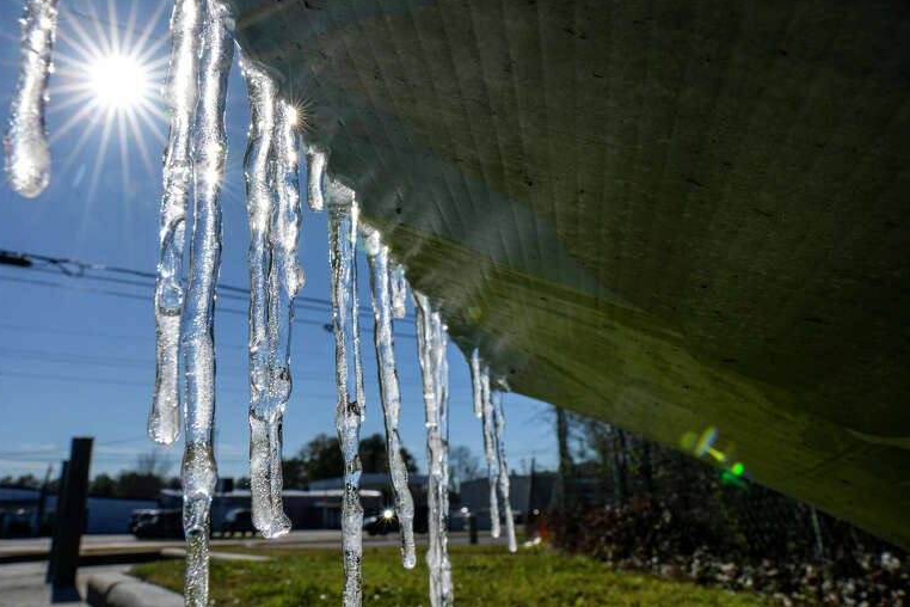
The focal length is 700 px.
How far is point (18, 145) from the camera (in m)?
0.37
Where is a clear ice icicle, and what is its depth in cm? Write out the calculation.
Position in the image: (269, 287)
Edges: (265, 72), (269, 538)
Size in pixels = √((269 - 265)² + (538 - 72)²) = 466 px
Physical size ≈ 29.0 cm
Distance from the camera = focal length · physical size / size in pixels = 700 · 29.0 / 466 = 43.6 cm
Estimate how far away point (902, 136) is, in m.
0.34
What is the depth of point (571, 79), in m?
0.35
